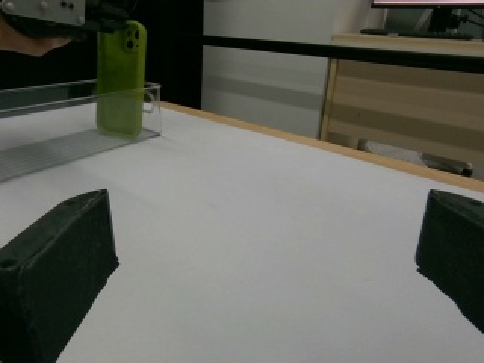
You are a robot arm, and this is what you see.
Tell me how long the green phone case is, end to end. Around 135 millimeters
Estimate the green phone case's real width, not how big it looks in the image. Around 64 millimeters
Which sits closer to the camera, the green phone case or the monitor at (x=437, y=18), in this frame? The green phone case
